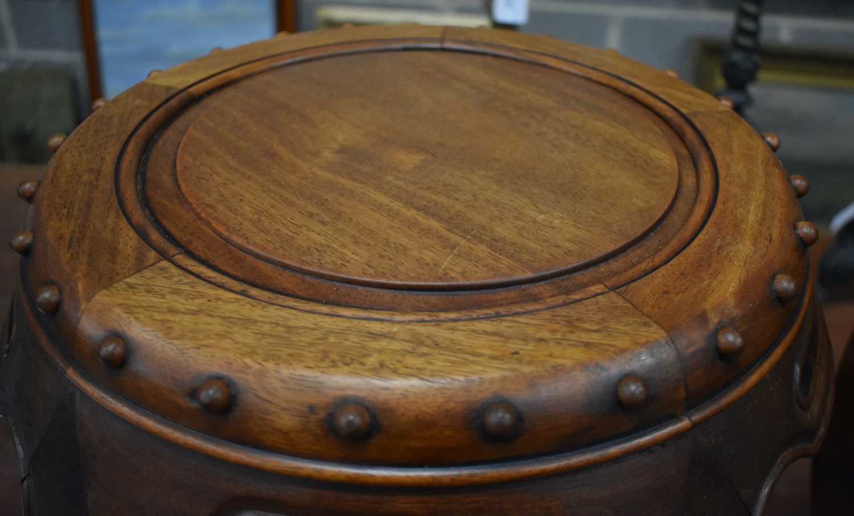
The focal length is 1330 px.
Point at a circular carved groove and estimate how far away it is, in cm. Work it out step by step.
Pixel: (418, 187)
Edges: (123, 187), (712, 187)
Size in the image = 712 - 123 = 589 px
Real size ≈ 26.5 cm
Depth = focal length · real size / size in the image = 1330 · 26.5 / 589 = 59.8 cm
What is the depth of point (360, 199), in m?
0.60
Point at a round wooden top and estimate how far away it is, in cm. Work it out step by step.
Pixel: (416, 253)
Edges: (27, 253), (804, 259)
Size in the image = √((804 - 27)² + (259 - 253)²) = 777 px
Real size ≈ 32.8 cm
Depth = focal length · real size / size in the image = 1330 · 32.8 / 777 = 56.1 cm
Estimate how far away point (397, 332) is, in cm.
51.5
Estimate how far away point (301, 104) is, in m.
0.69
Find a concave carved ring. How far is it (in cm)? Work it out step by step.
Pixel: (381, 289)
Edges: (120, 195), (710, 212)
Size in the image = √((710 - 120)² + (212 - 195)²) = 590 px
Real size ≈ 25.6 cm
Depth = focal length · real size / size in the image = 1330 · 25.6 / 590 = 57.7 cm
